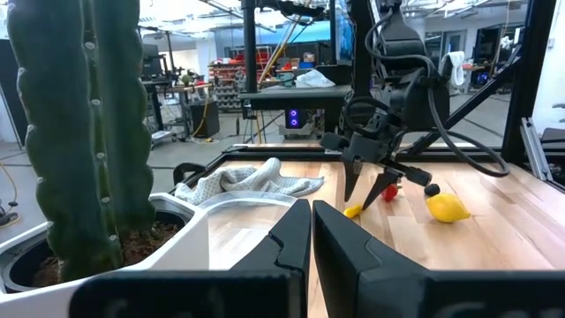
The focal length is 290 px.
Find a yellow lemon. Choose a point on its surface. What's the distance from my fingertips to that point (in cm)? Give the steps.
Where the fingertips would meet: pixel (311, 212), depth ≈ 11.0 cm
Yellow lemon: pixel (446, 207), depth ≈ 46.8 cm
Ahead = object depth − fingertip depth = 46.8 − 11.0 = 35.8 cm
Right of the fingertips ≈ 25.5 cm
Down from the fingertips ≈ 5.5 cm
Straight-line distance = √(ahead² + right² + down²) = √(35.8² + 25.5² + 5.5²) = 44.3 cm
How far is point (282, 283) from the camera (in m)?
0.035
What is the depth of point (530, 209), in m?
0.506
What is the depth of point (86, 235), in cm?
17.9
